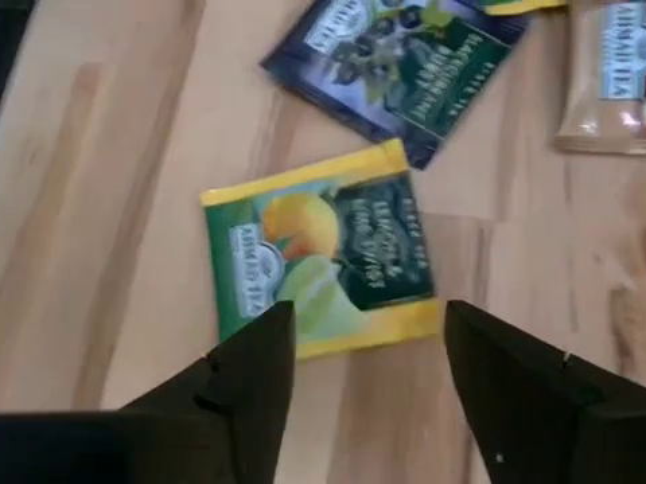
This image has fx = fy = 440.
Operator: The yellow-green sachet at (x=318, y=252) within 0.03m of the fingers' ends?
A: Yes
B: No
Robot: B: No
